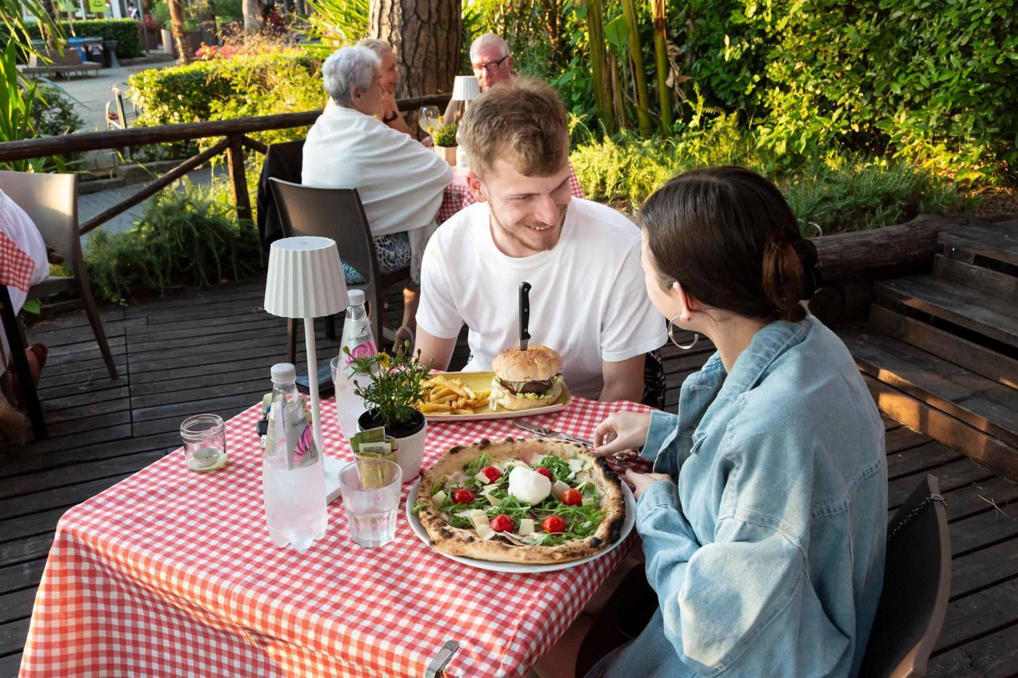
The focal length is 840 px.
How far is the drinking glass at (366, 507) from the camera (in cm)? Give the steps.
Edge pixels: (369, 456), (369, 547)
Real size across the view ≈ 16.3 cm
Apparent size = 547 − 456 = 91 px
Distance = focal length × real size ÷ apparent size = 840 × 16.3 ÷ 91 = 150.5 cm
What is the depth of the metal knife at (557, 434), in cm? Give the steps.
Edge pixels: (513, 423), (592, 445)
Real size across the view ≈ 18.5 cm
Apparent size = √((592 − 513)² + (445 − 423)²) = 82 px
Distance = focal length × real size ÷ apparent size = 840 × 18.5 ÷ 82 = 189.5 cm
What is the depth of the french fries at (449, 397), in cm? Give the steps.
Edge pixels: (422, 391), (487, 405)
Real size across the view ≈ 15.7 cm
Apparent size = √((487 − 422)² + (405 − 391)²) = 66 px
Distance = focal length × real size ÷ apparent size = 840 × 15.7 ÷ 66 = 199.8 cm
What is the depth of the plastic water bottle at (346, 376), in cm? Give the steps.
Edge pixels: (364, 292), (339, 428)
Real size across the view ≈ 30.8 cm
Apparent size = √((364 − 339)² + (428 − 292)²) = 138 px
Distance = focal length × real size ÷ apparent size = 840 × 30.8 ÷ 138 = 187.5 cm
